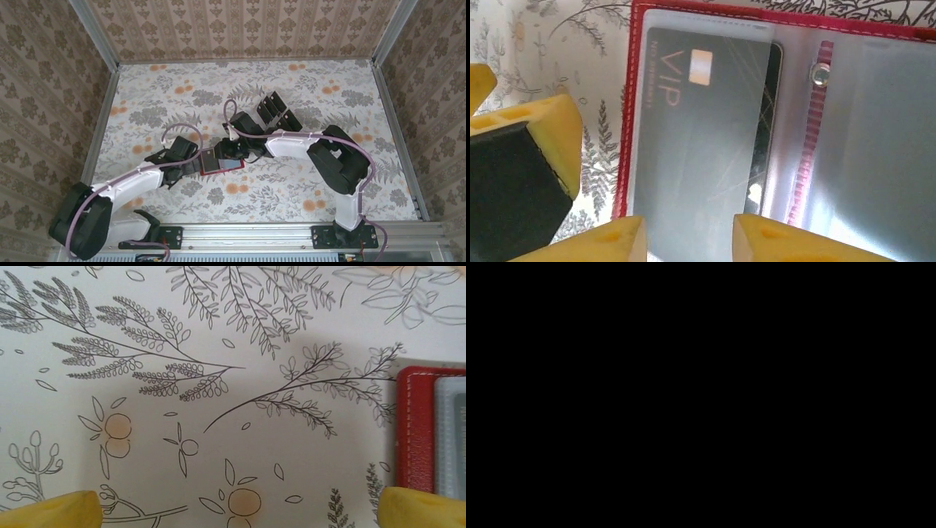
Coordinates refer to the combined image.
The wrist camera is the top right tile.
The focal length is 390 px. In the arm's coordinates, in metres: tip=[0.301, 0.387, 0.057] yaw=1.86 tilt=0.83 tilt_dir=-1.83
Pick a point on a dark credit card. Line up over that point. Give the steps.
Dark credit card: pixel (702, 145)
Going straight down, the gripper lands at: (770, 194)
Error right in the picture ≈ -0.026 m
Error up in the picture ≈ 0.012 m
Picture right, in the arm's axes = (cos(yaw), sin(yaw)) = (cos(1.86), sin(1.86)) = (-0.285, 0.958)
Picture up, in the arm's axes = (-sin(yaw), cos(yaw)) = (-0.958, -0.285)
Move = error right × picture right + error up × picture up = -0.026 × (-0.285, 0.958) + 0.012 × (-0.958, -0.285) = (-0.004, -0.028) m
New position = tip + move = (0.301, 0.387) + (-0.004, -0.028) = (0.297, 0.359) m
Length of the move = √((-0.004)² + (-0.028)²) = 0.028 m
Lined up to begin with (within 0.02 m)? 0.028 ≥ 0.02, so no
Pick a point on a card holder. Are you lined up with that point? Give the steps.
Card holder: pixel (627, 145)
Going straight down, the gripper lands at: (770, 194)
Error right in the picture ≈ -0.068 m
Error up in the picture ≈ 0.007 m
Picture right, in the arm's axes = (cos(yaw), sin(yaw)) = (cos(1.86), sin(1.86)) = (-0.285, 0.958)
Picture up, in the arm's axes = (-sin(yaw), cos(yaw)) = (-0.958, -0.285)
Move = error right × picture right + error up × picture up = -0.068 × (-0.285, 0.958) + 0.007 × (-0.958, -0.285) = (0.013, -0.067) m
New position = tip + move = (0.301, 0.387) + (0.013, -0.067) = (0.314, 0.320) m
Length of the move = √(0.013² + (-0.067)²) = 0.068 m
Lined up (within 0.02 m)? 0.068 ≥ 0.02, so no
